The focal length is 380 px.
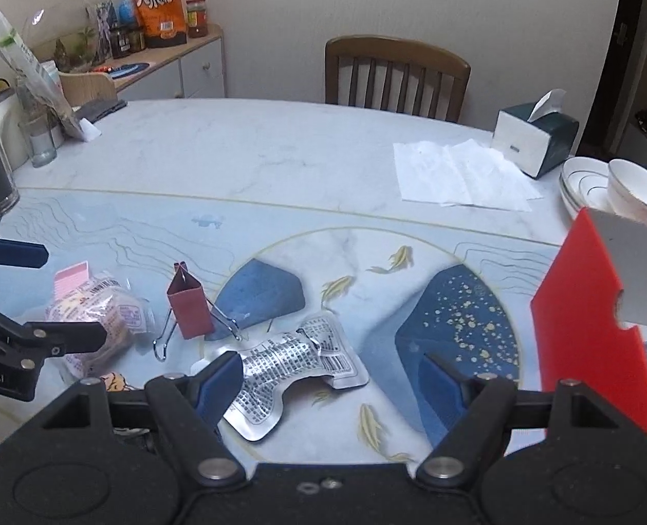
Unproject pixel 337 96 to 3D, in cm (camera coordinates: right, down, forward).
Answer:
(4.5, -54.6, 117.4)

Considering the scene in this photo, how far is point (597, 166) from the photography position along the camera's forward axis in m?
0.414

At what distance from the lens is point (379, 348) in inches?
10.72

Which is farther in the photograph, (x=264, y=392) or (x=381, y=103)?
(x=381, y=103)

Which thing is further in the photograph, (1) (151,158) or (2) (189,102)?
(2) (189,102)

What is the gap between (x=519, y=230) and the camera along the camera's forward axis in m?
0.381

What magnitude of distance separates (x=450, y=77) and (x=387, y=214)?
33.91 inches

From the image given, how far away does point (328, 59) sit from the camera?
1076 millimetres

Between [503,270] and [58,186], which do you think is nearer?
[503,270]

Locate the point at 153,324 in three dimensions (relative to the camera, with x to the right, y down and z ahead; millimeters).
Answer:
(-134, 48, 279)

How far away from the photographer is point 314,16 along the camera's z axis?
1022 mm

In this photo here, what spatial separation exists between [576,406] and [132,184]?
0.481 metres

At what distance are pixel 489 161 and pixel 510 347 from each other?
0.998 ft

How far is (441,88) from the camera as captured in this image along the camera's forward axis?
3.466 feet

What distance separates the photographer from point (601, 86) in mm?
2124

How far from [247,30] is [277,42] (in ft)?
0.371

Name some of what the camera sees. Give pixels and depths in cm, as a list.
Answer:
- red box (593, 334): 19.1 cm

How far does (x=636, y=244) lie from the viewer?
234 millimetres
